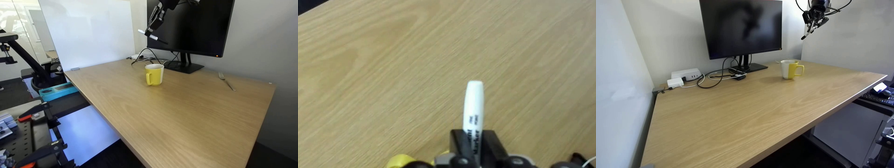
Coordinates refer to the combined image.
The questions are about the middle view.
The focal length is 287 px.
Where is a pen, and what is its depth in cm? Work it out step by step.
Position in the image: (474, 105)
Edge pixels: (463, 116), (483, 118)
Size in pixels = √((483 − 463)² + (118 − 116)²) = 20 px
True size ≈ 1.1 cm
Distance = focal length × true size / size in pixels = 287 × 1.1 / 20 = 15.8 cm
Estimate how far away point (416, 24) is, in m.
0.487
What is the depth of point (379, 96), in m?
0.433
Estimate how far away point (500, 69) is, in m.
0.537
